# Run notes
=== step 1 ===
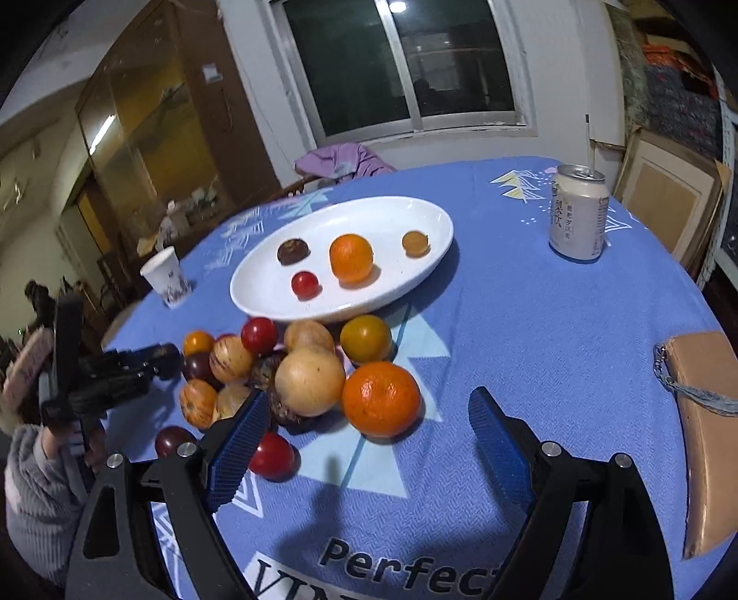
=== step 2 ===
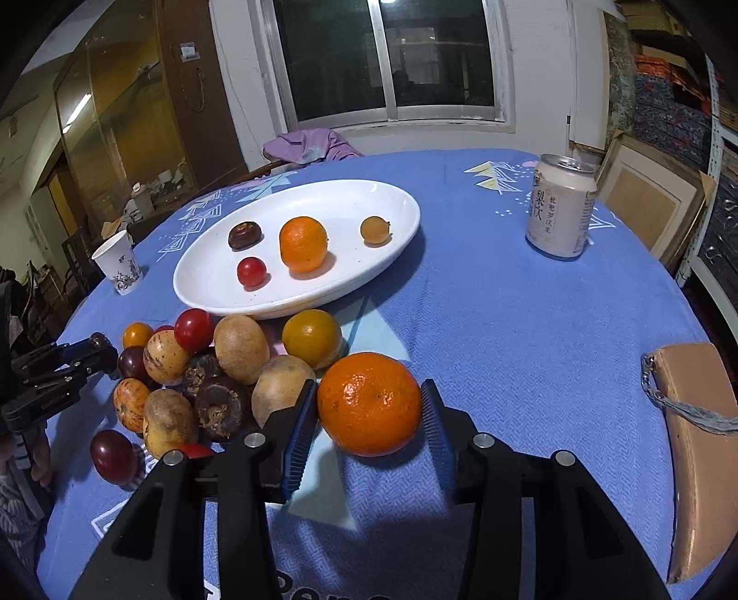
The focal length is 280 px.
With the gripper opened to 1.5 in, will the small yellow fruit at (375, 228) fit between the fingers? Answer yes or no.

yes

